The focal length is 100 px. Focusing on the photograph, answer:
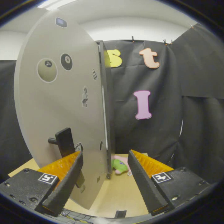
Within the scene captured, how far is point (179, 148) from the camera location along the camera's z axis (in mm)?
1059

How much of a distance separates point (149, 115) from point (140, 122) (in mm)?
139

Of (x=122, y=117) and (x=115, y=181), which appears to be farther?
(x=122, y=117)

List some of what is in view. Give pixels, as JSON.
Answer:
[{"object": "pale wooden tabletop", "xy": [118, 193]}, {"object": "dark bar-shaped handle", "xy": [64, 141]}, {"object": "flat grey shoe cabinet door", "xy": [55, 102]}]

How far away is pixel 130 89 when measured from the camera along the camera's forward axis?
1.046m

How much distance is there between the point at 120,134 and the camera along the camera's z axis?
1.143 metres

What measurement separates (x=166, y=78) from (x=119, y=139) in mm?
983

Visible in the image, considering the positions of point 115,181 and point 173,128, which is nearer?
point 115,181

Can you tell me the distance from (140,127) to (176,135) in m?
0.553

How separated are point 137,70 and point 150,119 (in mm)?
633

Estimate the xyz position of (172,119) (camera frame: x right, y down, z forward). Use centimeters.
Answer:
(72.7, 8.7, 108.1)

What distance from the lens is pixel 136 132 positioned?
1.132 m

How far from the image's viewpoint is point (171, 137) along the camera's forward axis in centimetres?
112.0

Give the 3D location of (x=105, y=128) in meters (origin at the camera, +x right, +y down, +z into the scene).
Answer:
(-0.028, 0.086, 0.473)

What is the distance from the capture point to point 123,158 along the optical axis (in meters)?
0.788

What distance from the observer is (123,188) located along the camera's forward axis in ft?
1.657

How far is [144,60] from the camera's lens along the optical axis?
974 mm

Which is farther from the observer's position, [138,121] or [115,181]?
[138,121]
